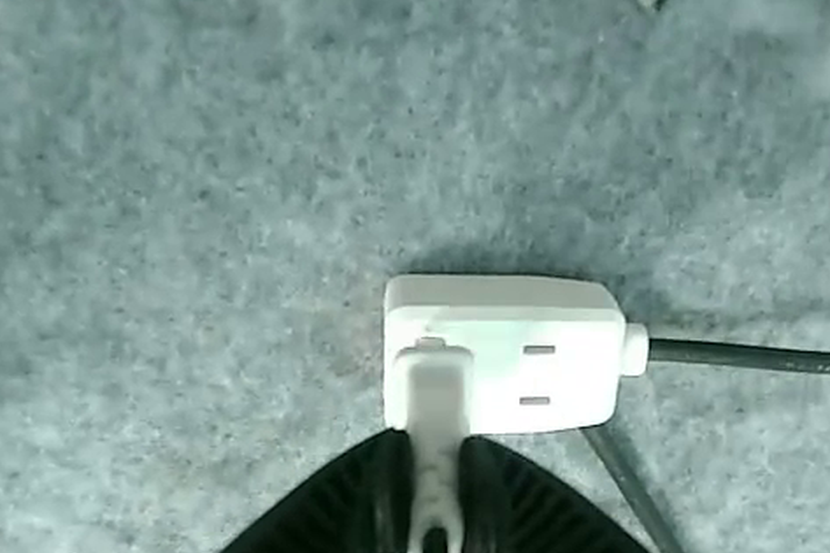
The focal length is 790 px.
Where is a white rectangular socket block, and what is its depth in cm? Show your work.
Pixel: (553, 344)
Edges: (515, 276), (515, 432)
Size in pixels = 432 - 276 = 156 px
Real size ≈ 3.3 cm
Distance = focal length × real size / size in pixels = 790 × 3.3 / 156 = 16.7 cm
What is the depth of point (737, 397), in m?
0.191
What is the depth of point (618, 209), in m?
0.168
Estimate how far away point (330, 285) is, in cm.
16.6
